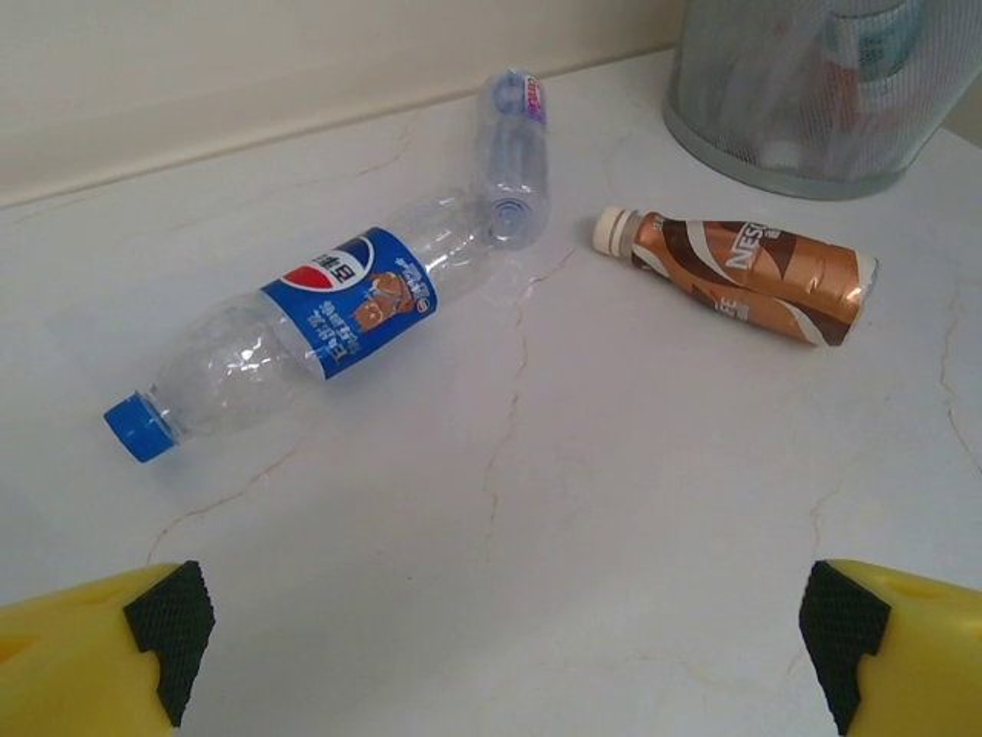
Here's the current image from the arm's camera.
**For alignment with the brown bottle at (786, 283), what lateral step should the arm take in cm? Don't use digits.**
right sixteen centimetres

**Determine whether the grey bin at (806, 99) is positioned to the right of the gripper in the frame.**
yes

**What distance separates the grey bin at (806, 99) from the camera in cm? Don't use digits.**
forty-two centimetres

